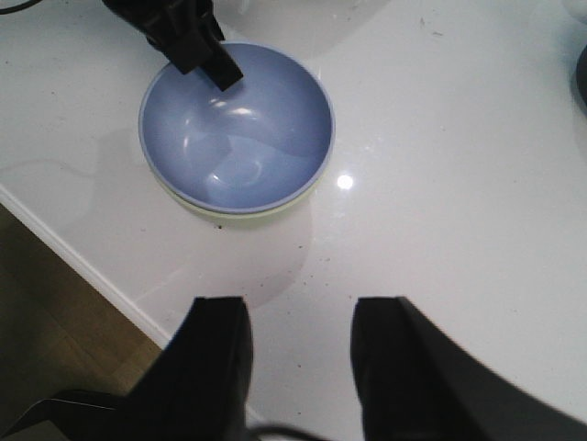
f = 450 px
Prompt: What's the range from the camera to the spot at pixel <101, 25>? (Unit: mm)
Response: 457 mm

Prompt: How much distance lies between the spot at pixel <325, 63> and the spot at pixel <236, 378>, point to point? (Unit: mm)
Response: 404 mm

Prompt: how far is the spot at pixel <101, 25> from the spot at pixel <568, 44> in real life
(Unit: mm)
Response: 480 mm

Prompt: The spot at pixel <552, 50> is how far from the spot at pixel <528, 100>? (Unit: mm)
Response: 81 mm

